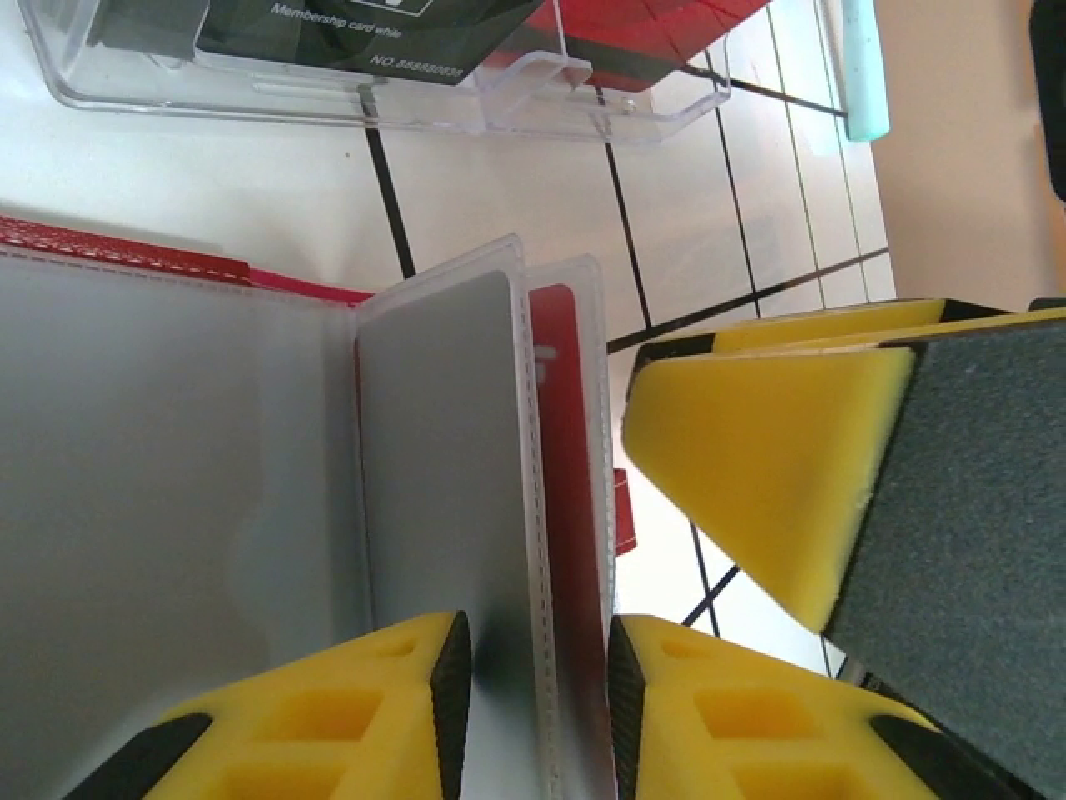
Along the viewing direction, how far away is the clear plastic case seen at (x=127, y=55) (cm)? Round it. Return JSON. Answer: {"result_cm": 11}
